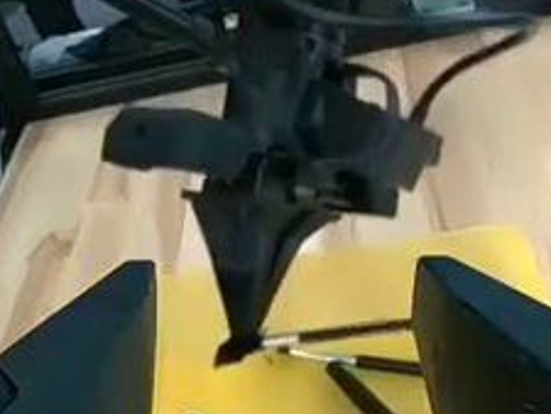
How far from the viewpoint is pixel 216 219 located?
0.393m

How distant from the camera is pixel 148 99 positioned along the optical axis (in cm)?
77.3

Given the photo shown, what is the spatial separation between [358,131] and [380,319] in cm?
14.3

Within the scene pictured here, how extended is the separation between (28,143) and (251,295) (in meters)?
0.438

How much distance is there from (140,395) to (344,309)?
14.99 inches

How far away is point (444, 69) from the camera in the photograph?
2.246ft

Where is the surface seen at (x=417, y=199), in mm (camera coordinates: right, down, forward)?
(98, -6, 565)

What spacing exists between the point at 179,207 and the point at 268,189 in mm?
257

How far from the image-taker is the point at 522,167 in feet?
1.860

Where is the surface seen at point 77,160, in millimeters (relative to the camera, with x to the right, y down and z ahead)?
(-181, -43, 713)

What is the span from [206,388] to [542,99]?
34.3 cm

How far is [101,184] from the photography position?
67.4 cm

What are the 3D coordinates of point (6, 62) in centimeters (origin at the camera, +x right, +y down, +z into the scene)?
(-25.9, -13.9, 74.5)

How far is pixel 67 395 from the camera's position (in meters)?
0.068

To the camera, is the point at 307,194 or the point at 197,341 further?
the point at 197,341

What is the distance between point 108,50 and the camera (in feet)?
2.701

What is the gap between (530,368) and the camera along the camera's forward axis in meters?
0.082

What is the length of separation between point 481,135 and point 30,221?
367mm

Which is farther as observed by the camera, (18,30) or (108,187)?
(18,30)

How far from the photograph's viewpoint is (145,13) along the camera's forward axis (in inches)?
28.05

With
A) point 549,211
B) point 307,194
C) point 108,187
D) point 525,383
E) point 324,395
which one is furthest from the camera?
point 108,187

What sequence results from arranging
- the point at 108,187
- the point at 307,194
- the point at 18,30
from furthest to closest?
the point at 18,30 > the point at 108,187 > the point at 307,194
